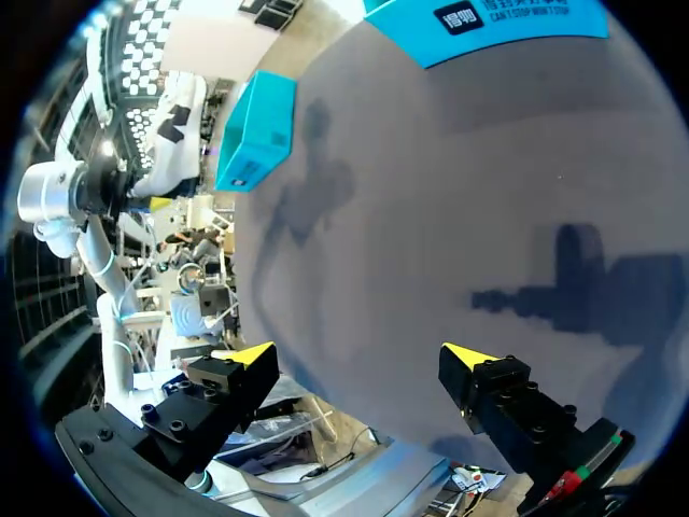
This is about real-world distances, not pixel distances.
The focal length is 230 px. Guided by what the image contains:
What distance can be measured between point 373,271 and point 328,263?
4.47 inches

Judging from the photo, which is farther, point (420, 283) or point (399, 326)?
point (399, 326)

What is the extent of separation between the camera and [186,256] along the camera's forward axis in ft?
9.118

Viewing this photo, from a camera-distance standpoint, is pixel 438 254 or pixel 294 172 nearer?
pixel 438 254

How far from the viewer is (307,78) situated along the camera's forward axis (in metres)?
0.489

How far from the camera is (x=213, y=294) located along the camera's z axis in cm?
233.2

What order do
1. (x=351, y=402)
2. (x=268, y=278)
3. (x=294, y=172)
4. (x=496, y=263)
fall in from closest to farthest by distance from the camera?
(x=496, y=263), (x=351, y=402), (x=294, y=172), (x=268, y=278)

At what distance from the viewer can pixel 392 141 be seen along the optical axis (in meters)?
0.315

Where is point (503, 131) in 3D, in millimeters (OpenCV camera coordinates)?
(173, -160, 198)

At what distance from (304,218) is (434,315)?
0.351 m

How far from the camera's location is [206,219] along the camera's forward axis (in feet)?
7.376

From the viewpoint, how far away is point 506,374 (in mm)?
63

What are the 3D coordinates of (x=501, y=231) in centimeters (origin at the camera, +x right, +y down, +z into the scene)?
(16.0, -3.8, 21.9)

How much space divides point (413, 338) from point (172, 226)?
840.0cm

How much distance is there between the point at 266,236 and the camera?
0.656 metres

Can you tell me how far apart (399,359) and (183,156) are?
47.0 centimetres

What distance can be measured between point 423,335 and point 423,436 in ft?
0.635

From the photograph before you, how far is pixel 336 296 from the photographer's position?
42.6 cm

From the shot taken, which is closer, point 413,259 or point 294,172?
point 413,259

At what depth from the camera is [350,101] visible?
373 millimetres

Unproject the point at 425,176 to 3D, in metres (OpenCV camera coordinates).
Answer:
(0.090, -0.120, 0.283)

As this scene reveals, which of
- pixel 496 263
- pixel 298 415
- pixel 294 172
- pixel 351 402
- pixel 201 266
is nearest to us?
pixel 496 263

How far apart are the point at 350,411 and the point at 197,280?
10.777ft
